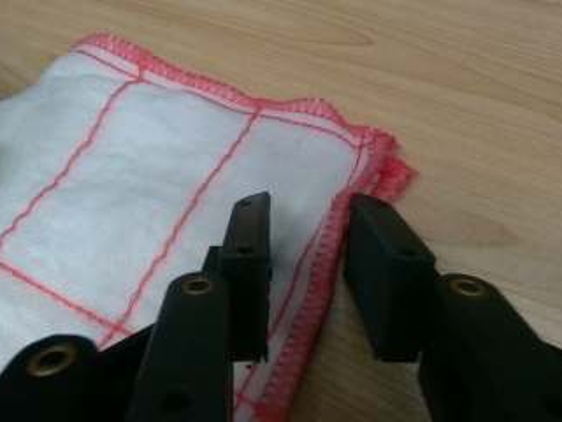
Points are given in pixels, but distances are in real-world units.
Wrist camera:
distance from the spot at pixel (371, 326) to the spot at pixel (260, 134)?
7.0 cm.
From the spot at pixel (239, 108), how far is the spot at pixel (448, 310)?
9.6 cm.
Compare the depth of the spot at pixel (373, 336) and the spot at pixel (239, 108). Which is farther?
The spot at pixel (239, 108).
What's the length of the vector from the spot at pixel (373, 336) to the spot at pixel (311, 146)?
6.2 cm.
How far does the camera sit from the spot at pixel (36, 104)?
13.1 cm.
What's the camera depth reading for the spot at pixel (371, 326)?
8.0 cm.
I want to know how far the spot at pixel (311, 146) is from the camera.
11.9 cm.
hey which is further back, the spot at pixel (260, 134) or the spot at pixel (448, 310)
The spot at pixel (260, 134).
